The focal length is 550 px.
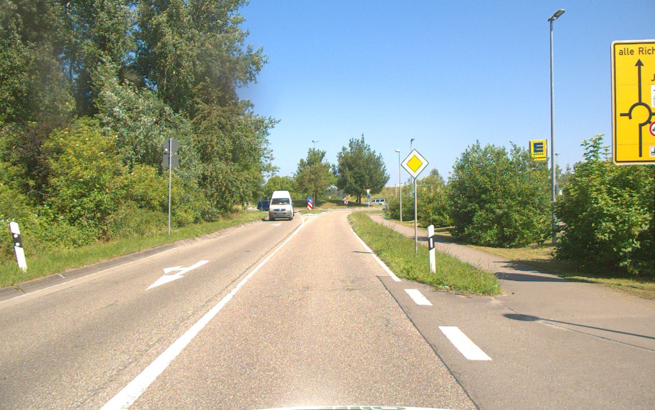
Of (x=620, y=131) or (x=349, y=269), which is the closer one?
(x=620, y=131)

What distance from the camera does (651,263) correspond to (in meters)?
13.0

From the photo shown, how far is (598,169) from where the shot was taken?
1273cm

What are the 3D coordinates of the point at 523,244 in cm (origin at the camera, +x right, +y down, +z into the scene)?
(739, 156, 2132)

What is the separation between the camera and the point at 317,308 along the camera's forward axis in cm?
801

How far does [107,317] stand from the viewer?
721cm

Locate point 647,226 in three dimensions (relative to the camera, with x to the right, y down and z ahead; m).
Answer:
(7.33, 0.54, 12.85)

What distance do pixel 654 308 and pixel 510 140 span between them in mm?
15801

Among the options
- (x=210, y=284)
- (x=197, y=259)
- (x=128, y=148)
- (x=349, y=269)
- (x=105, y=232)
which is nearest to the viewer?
(x=210, y=284)

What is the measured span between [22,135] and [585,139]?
2279 cm

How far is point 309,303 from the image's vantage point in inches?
327

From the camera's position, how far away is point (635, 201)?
12.3m

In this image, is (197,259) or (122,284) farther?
(197,259)

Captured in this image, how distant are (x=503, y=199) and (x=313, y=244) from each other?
318 inches

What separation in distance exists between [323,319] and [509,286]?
4.73 meters

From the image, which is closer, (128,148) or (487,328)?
(487,328)

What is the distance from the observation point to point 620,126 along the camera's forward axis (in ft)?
33.8

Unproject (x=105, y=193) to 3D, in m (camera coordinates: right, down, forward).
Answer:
(-8.48, -0.28, 20.53)

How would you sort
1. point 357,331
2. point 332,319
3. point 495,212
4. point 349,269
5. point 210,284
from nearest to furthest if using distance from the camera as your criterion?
1. point 357,331
2. point 332,319
3. point 210,284
4. point 349,269
5. point 495,212

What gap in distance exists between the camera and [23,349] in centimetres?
573

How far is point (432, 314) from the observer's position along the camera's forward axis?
24.6 ft

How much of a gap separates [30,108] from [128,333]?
1043 inches

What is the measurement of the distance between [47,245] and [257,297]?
11.2 meters
